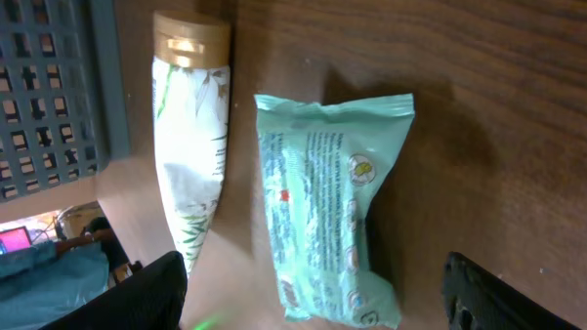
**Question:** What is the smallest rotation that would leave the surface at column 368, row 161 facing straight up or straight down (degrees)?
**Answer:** 51 deg

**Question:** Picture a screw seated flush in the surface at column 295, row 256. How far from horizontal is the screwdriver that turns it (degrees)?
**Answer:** 87 deg

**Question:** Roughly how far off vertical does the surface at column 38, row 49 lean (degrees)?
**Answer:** 9 deg

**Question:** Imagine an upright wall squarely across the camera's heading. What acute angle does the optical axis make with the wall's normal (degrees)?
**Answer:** 38 deg

